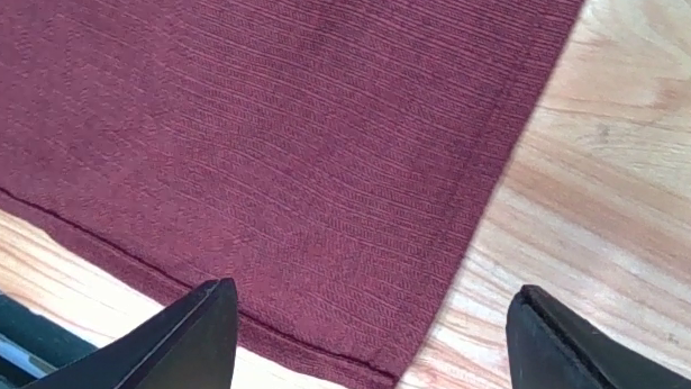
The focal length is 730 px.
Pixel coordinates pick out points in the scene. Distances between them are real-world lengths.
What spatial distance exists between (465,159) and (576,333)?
0.09 metres

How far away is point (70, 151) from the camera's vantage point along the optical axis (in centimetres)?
24.0

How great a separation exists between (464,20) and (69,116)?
132 millimetres

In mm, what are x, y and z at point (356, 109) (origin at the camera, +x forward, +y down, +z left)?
(198, -23, -3)

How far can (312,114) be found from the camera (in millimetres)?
204

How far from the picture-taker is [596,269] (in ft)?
0.61

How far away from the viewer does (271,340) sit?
23.1cm

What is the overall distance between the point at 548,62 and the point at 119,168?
13.7 cm

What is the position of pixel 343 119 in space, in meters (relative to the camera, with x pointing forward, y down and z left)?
(0.200, -0.020, 0.000)

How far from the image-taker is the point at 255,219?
0.725 feet

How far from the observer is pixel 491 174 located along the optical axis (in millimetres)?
188

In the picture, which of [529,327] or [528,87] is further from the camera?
[528,87]

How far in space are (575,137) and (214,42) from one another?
0.10 meters

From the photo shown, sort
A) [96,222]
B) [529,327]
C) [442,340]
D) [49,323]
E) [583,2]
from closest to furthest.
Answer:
[529,327], [583,2], [442,340], [96,222], [49,323]

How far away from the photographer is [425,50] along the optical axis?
18.5 cm

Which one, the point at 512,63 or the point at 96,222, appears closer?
the point at 512,63

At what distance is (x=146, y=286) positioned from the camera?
0.803 ft

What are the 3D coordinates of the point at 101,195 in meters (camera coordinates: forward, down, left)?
(0.241, 0.000, 0.080)

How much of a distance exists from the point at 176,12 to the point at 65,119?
5.8 cm

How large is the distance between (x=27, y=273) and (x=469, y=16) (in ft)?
0.61

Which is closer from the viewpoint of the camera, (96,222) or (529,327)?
(529,327)

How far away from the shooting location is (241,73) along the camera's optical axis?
207mm

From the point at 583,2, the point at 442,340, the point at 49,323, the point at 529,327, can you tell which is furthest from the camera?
the point at 49,323
